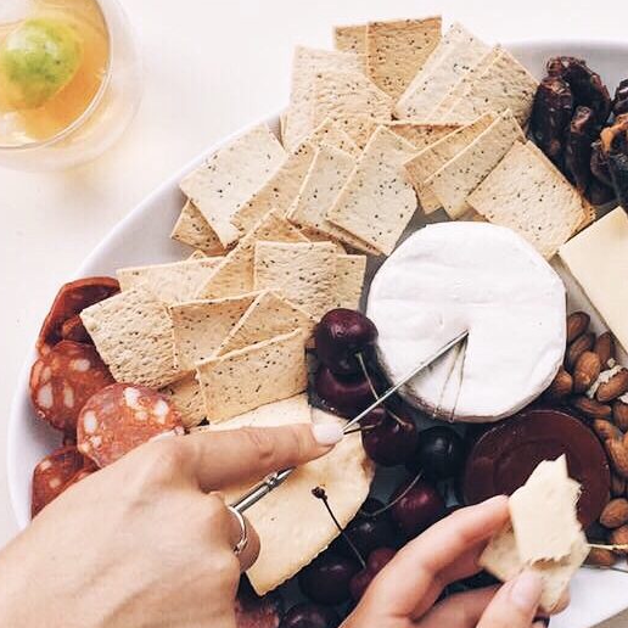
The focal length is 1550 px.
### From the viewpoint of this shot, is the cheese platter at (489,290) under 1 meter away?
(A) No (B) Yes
B

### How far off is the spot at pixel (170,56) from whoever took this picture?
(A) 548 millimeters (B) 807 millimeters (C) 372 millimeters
B

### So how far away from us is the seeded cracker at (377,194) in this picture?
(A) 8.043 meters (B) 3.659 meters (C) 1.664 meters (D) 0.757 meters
D

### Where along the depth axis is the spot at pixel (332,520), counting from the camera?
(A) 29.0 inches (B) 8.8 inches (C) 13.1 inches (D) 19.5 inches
A

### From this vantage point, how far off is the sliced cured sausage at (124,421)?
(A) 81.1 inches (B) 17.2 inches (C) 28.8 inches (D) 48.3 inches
C

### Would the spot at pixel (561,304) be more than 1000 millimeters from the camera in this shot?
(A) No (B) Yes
A

